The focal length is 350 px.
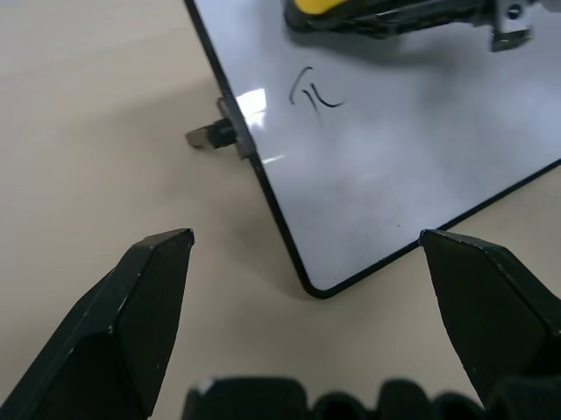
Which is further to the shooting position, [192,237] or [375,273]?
[375,273]

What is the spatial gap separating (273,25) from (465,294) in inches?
6.15

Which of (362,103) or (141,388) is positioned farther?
(362,103)

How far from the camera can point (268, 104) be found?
179 millimetres

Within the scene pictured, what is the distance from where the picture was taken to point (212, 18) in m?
0.167

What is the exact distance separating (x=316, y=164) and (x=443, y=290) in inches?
4.38

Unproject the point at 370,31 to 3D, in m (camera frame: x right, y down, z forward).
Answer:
(0.044, -0.090, 0.170)

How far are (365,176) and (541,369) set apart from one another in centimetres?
14.8

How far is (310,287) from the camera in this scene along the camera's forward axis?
7.62 inches

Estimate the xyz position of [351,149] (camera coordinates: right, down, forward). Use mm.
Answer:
(40, -35, 196)

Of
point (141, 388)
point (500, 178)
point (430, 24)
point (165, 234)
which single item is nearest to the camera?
point (141, 388)

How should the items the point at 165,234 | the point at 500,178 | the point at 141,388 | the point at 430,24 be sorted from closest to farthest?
the point at 141,388 < the point at 165,234 < the point at 430,24 < the point at 500,178

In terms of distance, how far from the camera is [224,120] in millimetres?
167

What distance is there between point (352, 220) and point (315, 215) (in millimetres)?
24

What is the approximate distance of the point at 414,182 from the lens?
0.695 ft

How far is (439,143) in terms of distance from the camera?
217mm

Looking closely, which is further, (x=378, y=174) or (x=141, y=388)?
(x=378, y=174)

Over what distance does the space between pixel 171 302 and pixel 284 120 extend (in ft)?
0.410

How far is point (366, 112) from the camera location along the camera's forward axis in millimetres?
197

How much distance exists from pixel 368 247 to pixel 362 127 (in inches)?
2.74

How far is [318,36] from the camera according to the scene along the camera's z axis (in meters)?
0.182

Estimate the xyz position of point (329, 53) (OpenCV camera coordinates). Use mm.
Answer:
(26, -85, 185)

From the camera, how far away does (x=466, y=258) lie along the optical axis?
0.082 m
